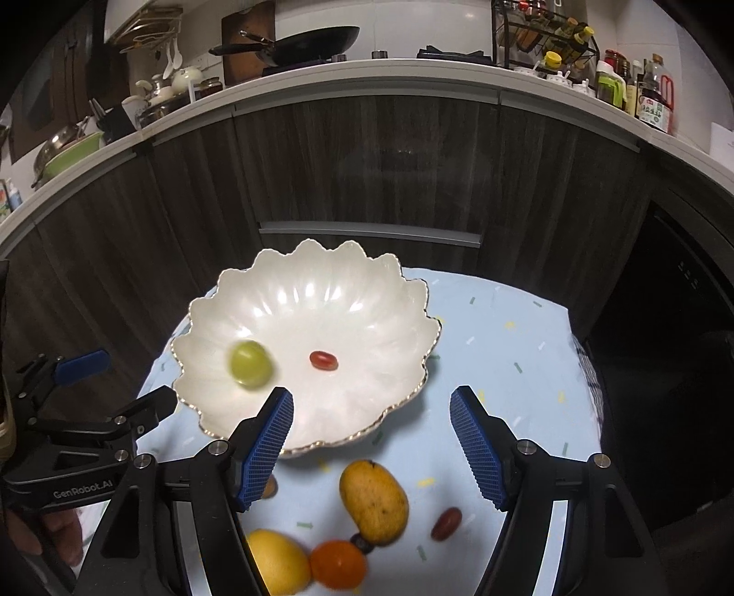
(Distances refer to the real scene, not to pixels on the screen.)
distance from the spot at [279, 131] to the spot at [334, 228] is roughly 27.7 centimetres
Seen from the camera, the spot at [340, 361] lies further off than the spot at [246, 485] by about 24.6 centimetres.
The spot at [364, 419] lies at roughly 23.8 centimetres from the camera.
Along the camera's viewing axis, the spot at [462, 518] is 18.5 centimetres out.
